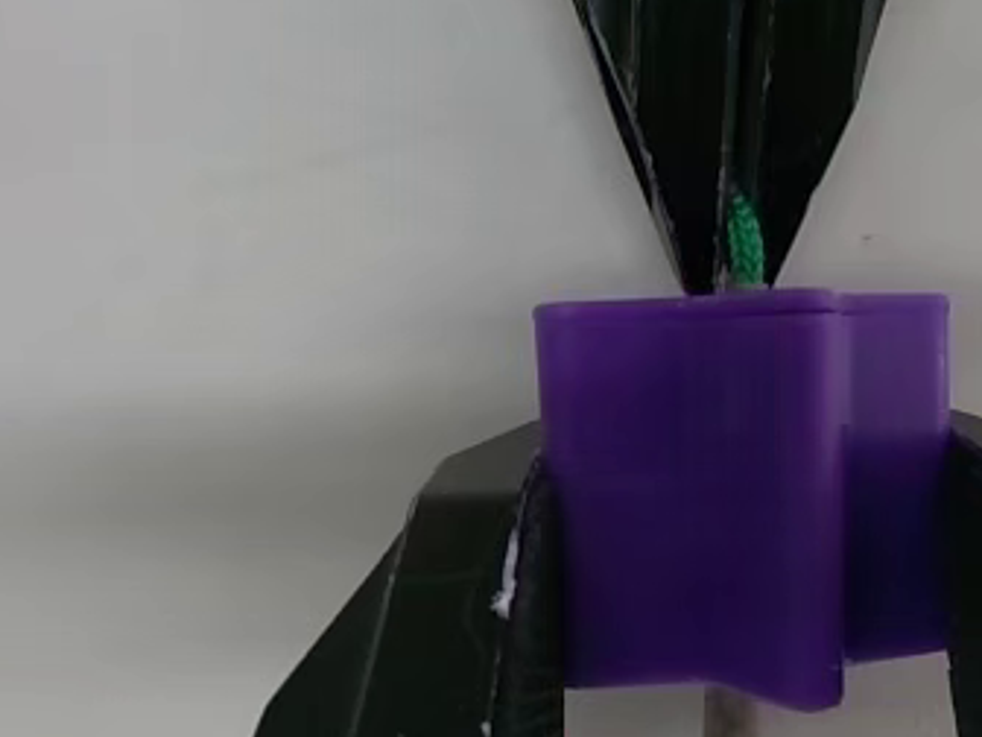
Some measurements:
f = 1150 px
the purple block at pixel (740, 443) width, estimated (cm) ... 2.8
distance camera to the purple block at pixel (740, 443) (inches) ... 3.2
